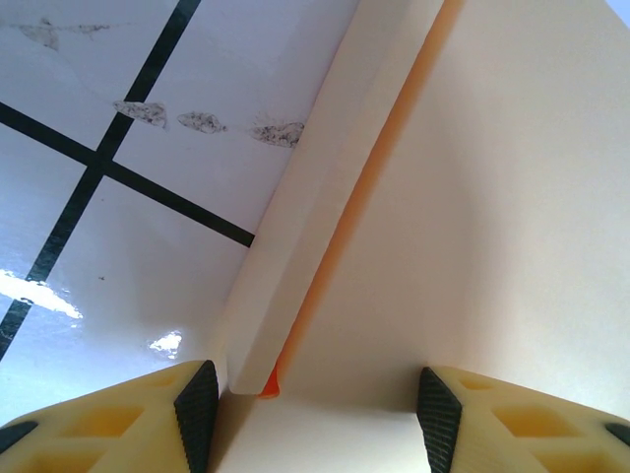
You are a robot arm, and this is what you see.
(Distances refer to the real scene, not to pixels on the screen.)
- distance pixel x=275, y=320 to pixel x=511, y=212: 7.0 cm
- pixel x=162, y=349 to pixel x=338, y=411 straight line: 5.3 cm
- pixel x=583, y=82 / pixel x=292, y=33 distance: 8.2 cm
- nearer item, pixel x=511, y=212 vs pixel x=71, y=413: Pixel x=71, y=413
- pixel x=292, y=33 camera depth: 10.0 cm
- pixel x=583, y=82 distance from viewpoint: 10.9 cm
